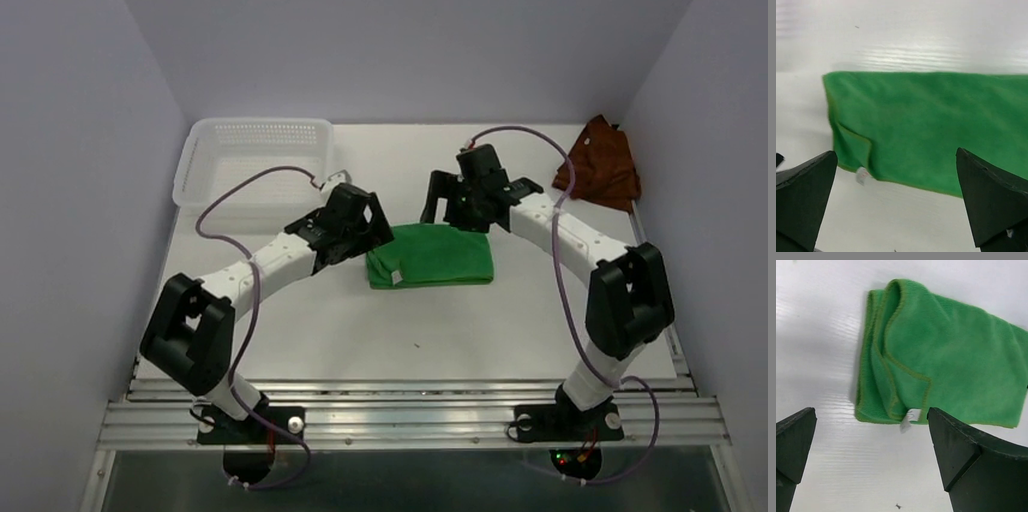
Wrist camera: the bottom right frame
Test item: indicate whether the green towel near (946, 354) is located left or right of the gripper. Right, I think.
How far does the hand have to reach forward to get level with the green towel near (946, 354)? 0.10 m.
